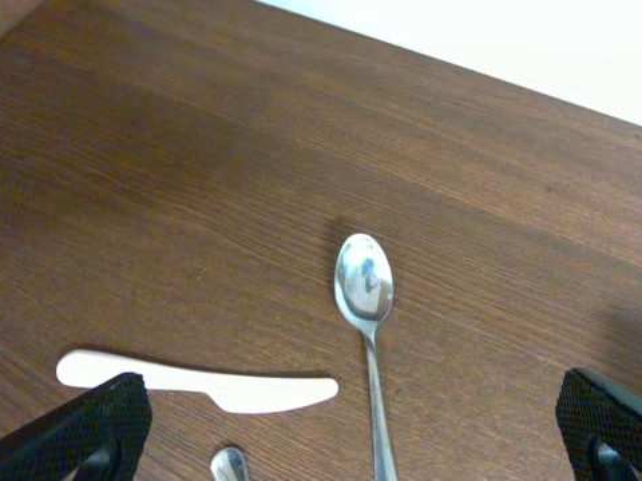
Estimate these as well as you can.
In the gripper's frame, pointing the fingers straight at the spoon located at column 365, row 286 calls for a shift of 0.006 m right and 0.085 m down.
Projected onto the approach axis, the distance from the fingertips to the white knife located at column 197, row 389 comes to 0.135 m.
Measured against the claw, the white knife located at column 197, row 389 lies left.
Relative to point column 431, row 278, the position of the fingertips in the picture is lower.
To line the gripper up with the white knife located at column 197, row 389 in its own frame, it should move 0.102 m left and 0.134 m down.
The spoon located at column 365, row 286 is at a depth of 0.296 m.
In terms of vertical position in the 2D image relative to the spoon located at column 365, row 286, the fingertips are further down.
